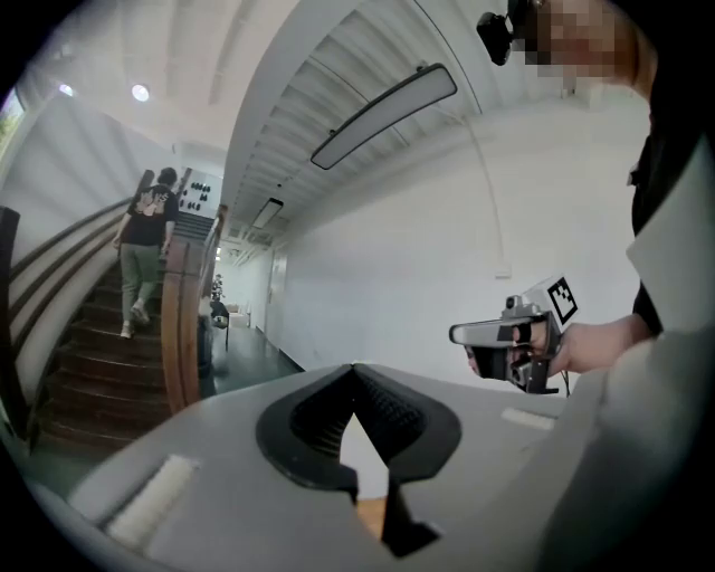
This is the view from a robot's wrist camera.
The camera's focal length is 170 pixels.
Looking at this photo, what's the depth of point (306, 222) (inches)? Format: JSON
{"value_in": 104.8}
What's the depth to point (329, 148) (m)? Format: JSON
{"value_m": 1.110}
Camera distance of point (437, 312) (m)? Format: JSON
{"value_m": 1.031}
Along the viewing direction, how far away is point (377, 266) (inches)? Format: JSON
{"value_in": 57.4}
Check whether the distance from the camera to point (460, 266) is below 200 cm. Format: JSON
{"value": true}
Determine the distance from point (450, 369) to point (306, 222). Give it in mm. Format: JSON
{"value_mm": 2717}
